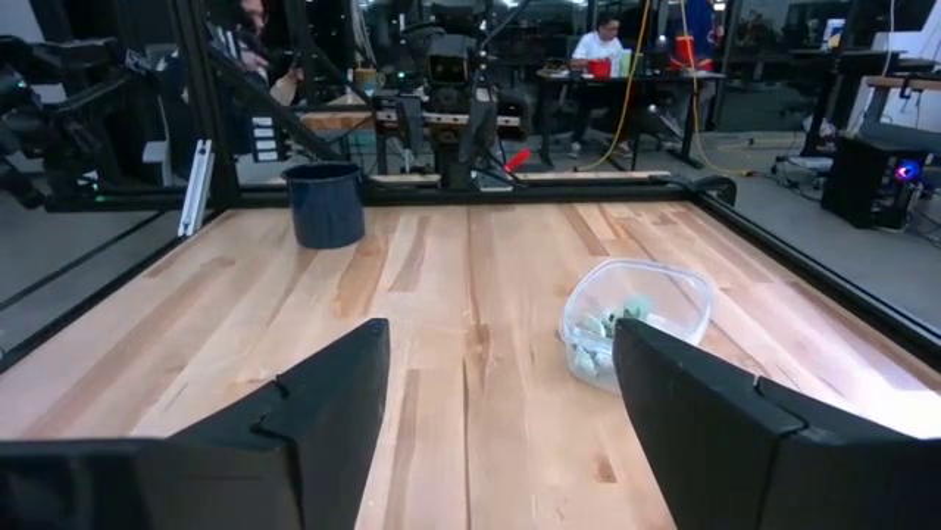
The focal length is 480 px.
A grasp on the black mug-like cup located at (325, 205) requires a jaw opening of about 85 mm.
Looking at the black mug-like cup located at (325, 205) and the table located at (468, 309), the camera sits closer to the table.
Going straight from the black mug-like cup located at (325, 205) to the table located at (468, 309) covers 237 mm.
